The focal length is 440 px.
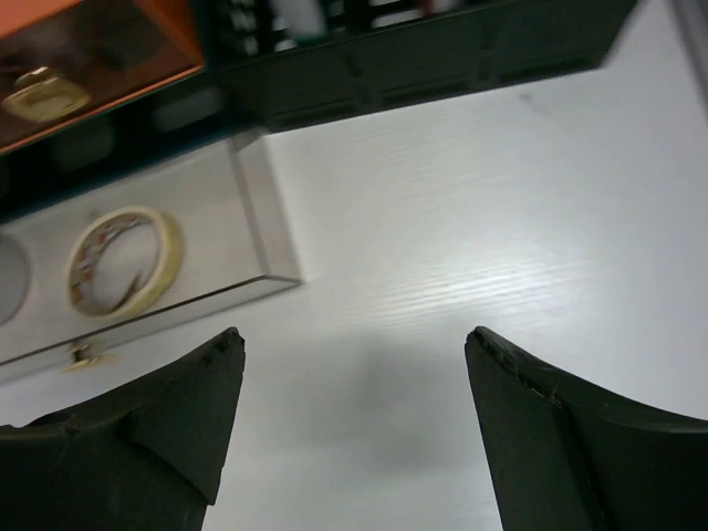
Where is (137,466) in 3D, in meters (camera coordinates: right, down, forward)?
(-0.040, 0.035, 0.077)

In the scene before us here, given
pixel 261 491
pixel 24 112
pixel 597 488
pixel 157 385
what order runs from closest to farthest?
pixel 597 488 → pixel 157 385 → pixel 24 112 → pixel 261 491

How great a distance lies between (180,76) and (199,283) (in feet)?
0.493

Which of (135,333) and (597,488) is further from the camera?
(135,333)

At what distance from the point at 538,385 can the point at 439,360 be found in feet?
0.684

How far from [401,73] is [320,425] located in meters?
0.246

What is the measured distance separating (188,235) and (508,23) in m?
0.269

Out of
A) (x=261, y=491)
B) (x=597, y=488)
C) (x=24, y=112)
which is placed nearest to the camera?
(x=597, y=488)

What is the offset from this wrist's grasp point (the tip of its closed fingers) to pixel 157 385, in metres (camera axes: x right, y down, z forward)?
(-0.042, 0.002, -0.054)

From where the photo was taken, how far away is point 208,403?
0.368 ft

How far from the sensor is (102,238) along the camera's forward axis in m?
0.352

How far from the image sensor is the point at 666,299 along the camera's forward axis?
10.74 inches

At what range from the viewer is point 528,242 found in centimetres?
29.4

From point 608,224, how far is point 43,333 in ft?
1.469

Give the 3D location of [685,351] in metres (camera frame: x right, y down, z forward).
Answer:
(0.203, 0.051, 0.267)

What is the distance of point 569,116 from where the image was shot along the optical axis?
0.299 m

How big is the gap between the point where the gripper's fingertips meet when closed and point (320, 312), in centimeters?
17.2

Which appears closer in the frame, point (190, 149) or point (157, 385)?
point (157, 385)

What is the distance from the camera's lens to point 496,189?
30.3 cm

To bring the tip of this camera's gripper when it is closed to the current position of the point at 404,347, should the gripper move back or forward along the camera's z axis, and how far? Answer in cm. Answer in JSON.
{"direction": "forward", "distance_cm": 15.4}

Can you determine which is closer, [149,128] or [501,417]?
[501,417]

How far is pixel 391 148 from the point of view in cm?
32.2

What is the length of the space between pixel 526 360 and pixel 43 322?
1.323 feet

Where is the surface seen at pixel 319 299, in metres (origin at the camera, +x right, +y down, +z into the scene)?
(-0.029, 0.022, 0.319)

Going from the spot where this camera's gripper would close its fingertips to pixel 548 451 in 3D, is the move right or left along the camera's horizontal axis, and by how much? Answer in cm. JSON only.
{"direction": "right", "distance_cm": 3.9}

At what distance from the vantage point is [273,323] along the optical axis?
1.063 feet

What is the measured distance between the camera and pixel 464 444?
28.7 centimetres
